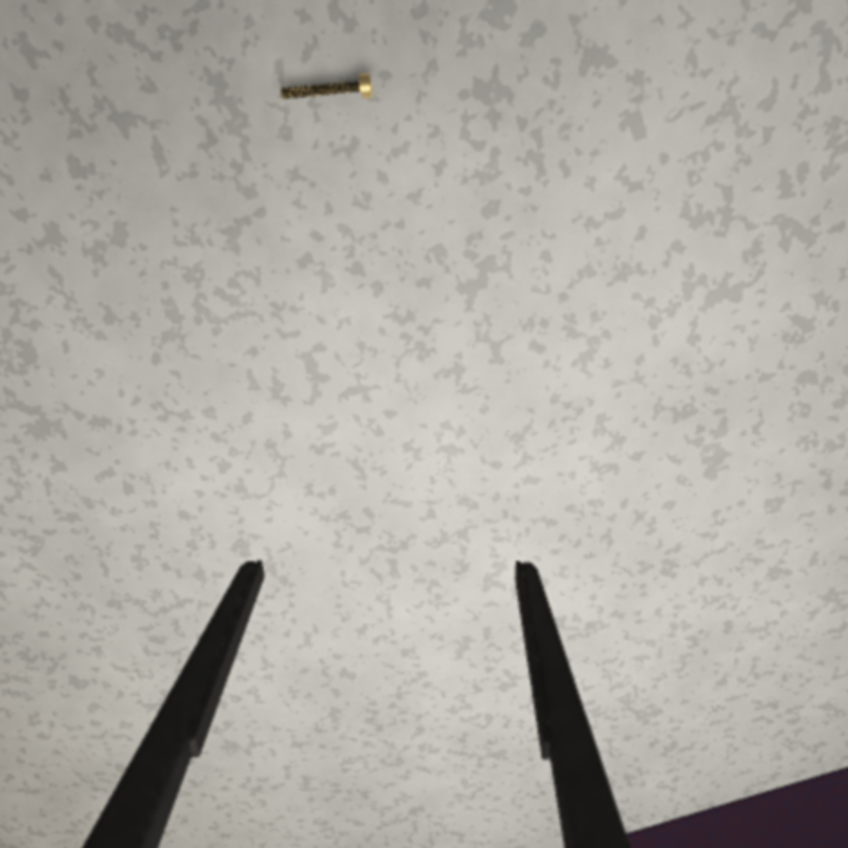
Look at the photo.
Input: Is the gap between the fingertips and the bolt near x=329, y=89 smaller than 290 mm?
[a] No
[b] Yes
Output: [b] Yes
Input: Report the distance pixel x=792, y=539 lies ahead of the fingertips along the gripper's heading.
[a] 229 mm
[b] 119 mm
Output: [a] 229 mm
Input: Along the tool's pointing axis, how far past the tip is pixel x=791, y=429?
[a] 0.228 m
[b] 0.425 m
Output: [a] 0.228 m
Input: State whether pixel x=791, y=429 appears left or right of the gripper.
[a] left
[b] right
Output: [b] right
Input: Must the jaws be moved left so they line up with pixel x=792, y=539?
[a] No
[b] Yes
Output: [a] No
